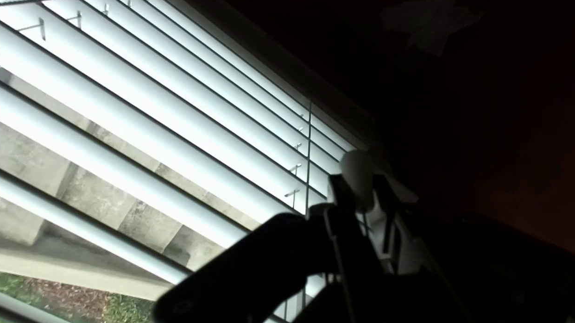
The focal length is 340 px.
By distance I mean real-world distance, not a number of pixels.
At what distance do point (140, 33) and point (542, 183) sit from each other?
0.532 meters

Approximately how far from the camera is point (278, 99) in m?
0.376

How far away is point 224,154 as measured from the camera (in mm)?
262

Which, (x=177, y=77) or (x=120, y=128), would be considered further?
(x=177, y=77)

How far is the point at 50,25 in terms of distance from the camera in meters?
0.233

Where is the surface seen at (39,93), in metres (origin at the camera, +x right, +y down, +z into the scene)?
(-0.146, -0.040, 0.202)

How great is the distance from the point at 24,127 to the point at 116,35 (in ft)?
0.467

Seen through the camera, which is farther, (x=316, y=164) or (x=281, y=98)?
(x=281, y=98)

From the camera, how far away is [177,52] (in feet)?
1.036

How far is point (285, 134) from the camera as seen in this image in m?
0.338

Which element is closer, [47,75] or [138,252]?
[138,252]

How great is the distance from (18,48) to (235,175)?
144mm

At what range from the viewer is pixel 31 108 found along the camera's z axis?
0.550ft

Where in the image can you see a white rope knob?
(357,170)

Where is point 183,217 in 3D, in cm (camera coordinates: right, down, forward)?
(-5.6, 3.0, 18.4)

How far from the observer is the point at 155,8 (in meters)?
0.341

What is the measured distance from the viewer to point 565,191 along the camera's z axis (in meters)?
0.438

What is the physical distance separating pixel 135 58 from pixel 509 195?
524mm
